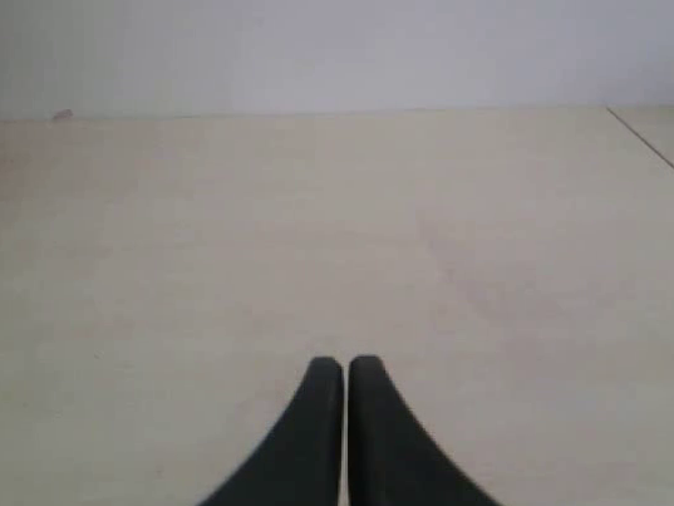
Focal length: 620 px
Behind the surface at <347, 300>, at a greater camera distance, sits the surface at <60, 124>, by 9.4 inches.
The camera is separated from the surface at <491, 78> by 25.9 inches.
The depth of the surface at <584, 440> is 12.7 inches.
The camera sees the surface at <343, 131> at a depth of 25.4 inches.
